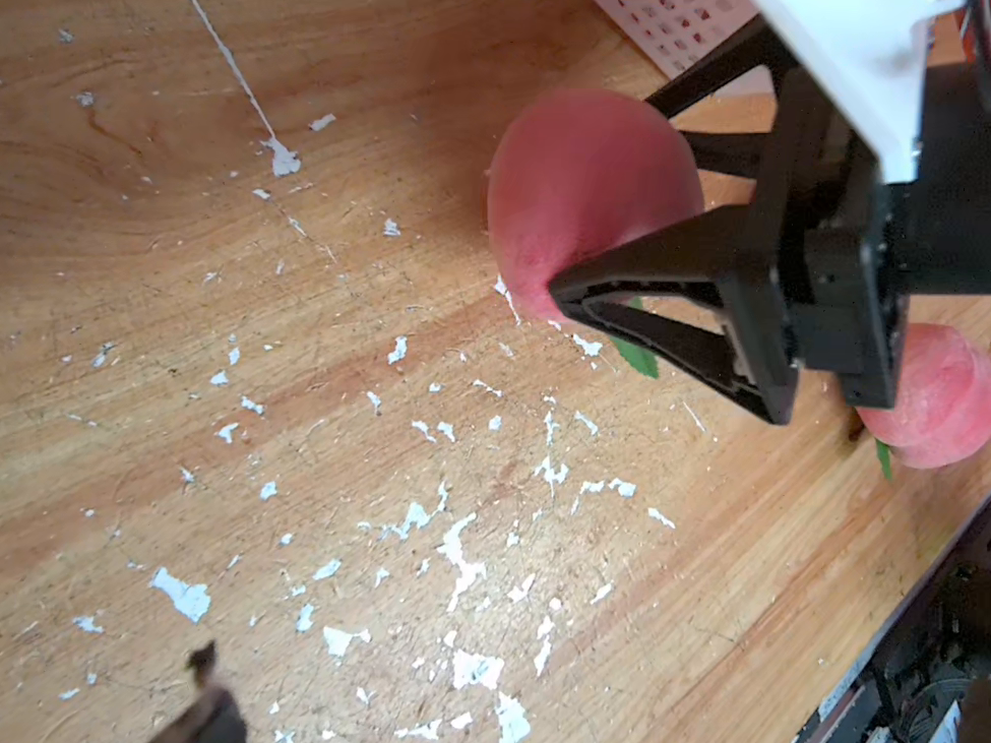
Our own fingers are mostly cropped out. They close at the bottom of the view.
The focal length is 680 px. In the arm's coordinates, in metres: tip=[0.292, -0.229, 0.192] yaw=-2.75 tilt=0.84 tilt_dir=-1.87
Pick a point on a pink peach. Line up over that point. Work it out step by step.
Pink peach: pixel (576, 191)
Going straight down, the gripper lands at: (287, 557)
Error right in the picture: about 0.067 m
Error up in the picture: about 0.113 m
Picture right, in the arm's axes = (cos(yaw), sin(yaw)) = (cos(-2.75), sin(-2.75)) = (-0.924, -0.382)
Picture up, in the arm's axes = (-sin(yaw), cos(yaw)) = (0.382, -0.924)
Move = error right * picture right + error up * picture up = 0.067 * (-0.924, -0.382) + 0.113 * (0.382, -0.924) = (-0.019, -0.130) m
Goal = tip + move = (0.292, -0.229) + (-0.019, -0.130) = (0.273, -0.359) m
Length of the move = sqrt((-0.019)^2 + (-0.130)^2) = 0.131 m
Lined up before the move (within 0.02 m)? 0.131 >= 0.02, so no
